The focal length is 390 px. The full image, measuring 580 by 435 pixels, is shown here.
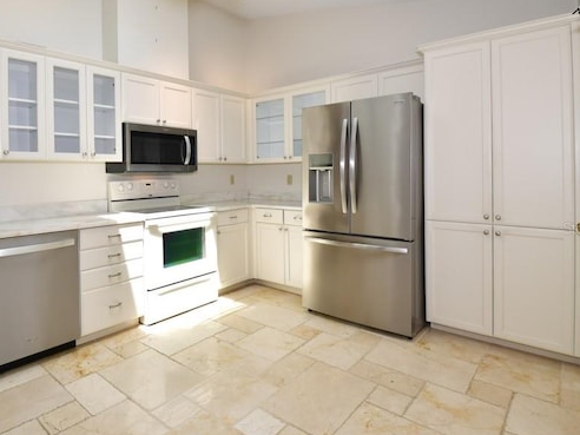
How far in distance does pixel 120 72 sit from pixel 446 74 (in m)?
2.59

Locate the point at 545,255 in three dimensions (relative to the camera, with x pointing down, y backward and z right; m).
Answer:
(0.25, -2.72, 1.66)

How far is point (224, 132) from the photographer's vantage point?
171 inches

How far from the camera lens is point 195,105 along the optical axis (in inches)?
157

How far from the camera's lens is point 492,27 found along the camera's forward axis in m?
3.50

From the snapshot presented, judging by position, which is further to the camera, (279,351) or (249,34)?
(249,34)

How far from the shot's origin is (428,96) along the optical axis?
3.08 m

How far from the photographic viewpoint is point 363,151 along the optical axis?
3104 mm

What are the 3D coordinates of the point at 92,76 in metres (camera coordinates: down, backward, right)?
(-1.13, -3.05, -1.58)

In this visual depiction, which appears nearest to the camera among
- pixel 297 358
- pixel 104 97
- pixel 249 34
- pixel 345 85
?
pixel 297 358

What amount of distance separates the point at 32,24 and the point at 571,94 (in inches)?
151

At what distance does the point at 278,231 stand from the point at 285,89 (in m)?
1.56

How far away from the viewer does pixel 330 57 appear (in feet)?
14.5

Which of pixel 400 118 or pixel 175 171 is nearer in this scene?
pixel 400 118

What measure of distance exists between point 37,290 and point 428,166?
2.92 metres

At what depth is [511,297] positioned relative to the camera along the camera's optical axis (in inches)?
112

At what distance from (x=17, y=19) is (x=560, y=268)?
424cm

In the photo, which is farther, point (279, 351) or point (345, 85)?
point (345, 85)

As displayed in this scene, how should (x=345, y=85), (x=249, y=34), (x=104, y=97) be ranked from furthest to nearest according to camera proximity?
(x=249, y=34) → (x=345, y=85) → (x=104, y=97)

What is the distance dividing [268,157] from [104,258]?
225 cm

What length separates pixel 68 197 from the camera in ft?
10.4

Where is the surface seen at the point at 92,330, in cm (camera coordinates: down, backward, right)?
(85, -282, -149)

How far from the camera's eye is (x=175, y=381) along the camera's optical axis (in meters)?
2.34
